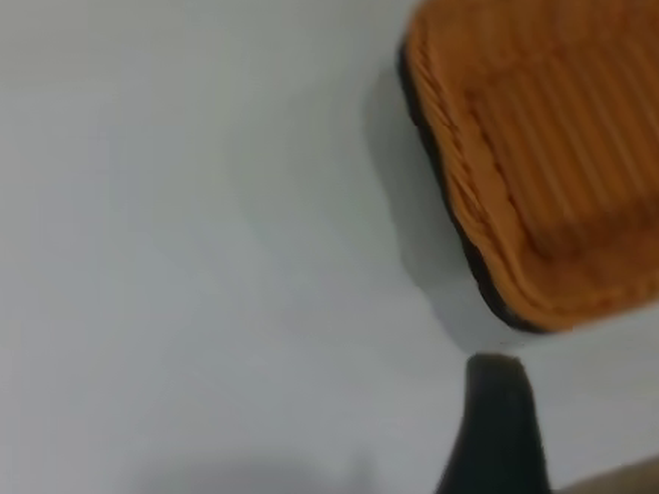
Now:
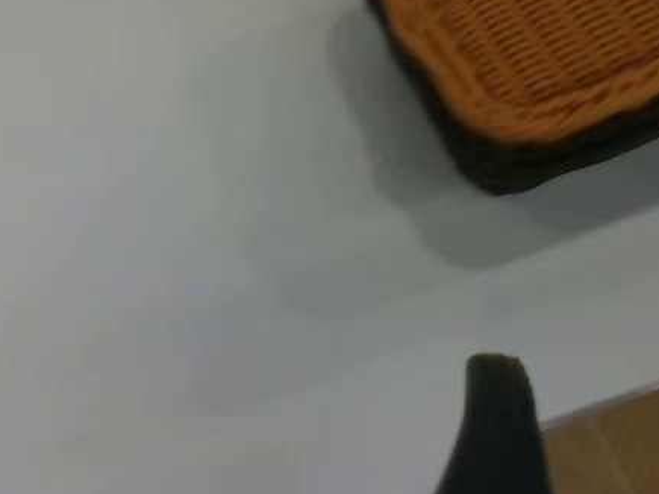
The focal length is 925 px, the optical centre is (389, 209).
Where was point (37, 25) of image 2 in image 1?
[81, 72]
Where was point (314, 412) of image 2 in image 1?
[342, 492]
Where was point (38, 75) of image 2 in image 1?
[85, 130]
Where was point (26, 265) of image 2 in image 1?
[84, 336]
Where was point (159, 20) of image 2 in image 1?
[203, 76]
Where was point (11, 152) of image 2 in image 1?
[63, 215]
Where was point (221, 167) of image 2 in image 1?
[263, 244]
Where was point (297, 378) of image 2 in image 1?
[329, 459]
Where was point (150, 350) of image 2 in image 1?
[199, 426]
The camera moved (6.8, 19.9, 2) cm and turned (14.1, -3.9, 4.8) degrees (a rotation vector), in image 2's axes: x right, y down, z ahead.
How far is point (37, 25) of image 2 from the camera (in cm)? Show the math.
Match in image 1: (81, 72)
Lens distortion: small
Without the rotation = (81, 72) rotated by (-14.1, 3.9, -4.8) degrees = (150, 324)
Parallax in y = 324 - 25 = 299 px
Pixels from centre = 324 - 209 = 115 px
Depth = (focal length * move down - pixels from centre * move ahead) / parallax = (925 * 19.9 - 115 * 2) / 299 = (18407.5 - 230) / 299 = 18177.5 / 299 = 60.8 cm
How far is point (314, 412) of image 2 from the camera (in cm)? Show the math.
Match in image 1: (342, 492)
Lens distortion: small
Without the rotation = (342, 492) rotated by (-14.1, 3.9, -4.8) degrees = (440, 768)
Parallax in y = 768 - 412 = 356 px
Pixels from centre = 768 - 209 = 559 px
Depth = (focal length * move down - pixels from centre * move ahead) / parallax = (925 * 19.9 - 559 * 2) / 356 = (18407.5 - 1118) / 356 = 17289.5 / 356 = 48.6 cm
